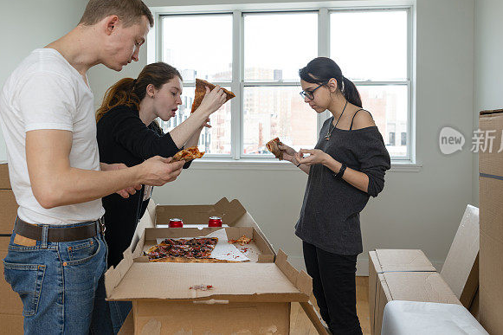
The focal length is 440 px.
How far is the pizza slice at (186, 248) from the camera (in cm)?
173.3
